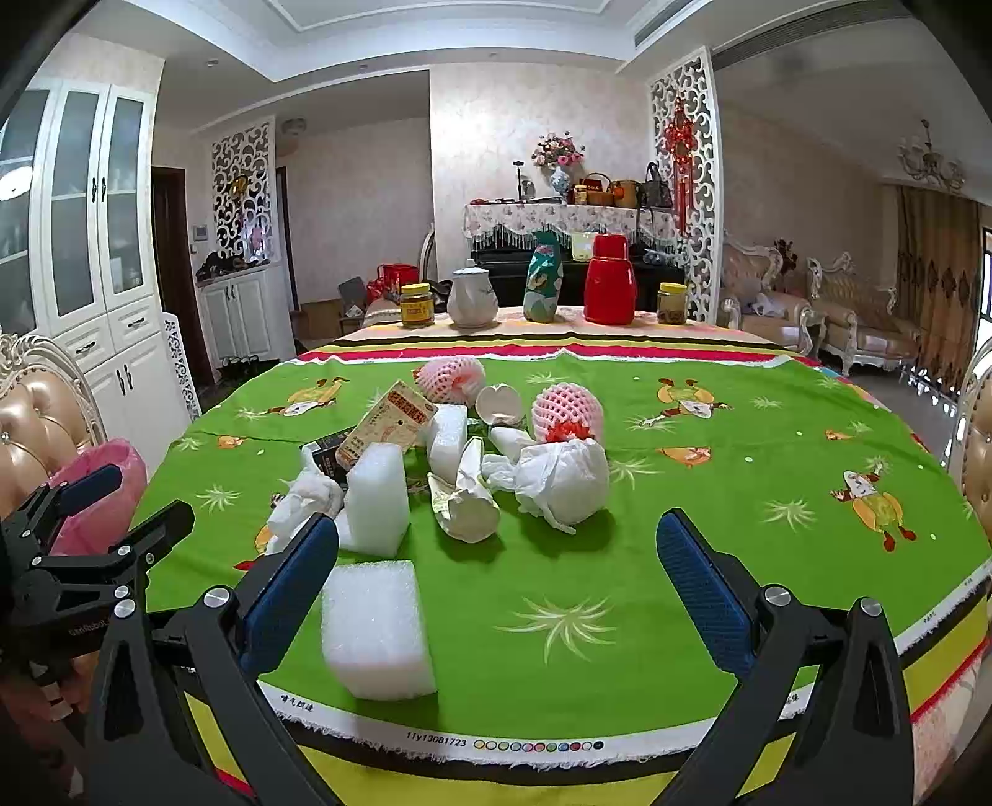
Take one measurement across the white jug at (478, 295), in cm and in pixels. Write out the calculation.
Physical size ≈ 11.2 cm
Endpoints: (451, 290), (496, 299)
Size in the image = √((496 - 451)² + (299 - 290)²) = 46 px
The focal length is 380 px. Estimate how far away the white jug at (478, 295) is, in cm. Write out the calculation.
Depth = focal length · physical size / size in the image = 380 · 11.2 / 46 = 92.5 cm
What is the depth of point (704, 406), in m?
0.508
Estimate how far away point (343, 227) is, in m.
3.556
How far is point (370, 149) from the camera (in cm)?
317.1
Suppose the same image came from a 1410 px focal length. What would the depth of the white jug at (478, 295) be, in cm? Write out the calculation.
Depth = focal length · physical size / size in the image = 1410 · 11.2 / 46 = 343.3 cm
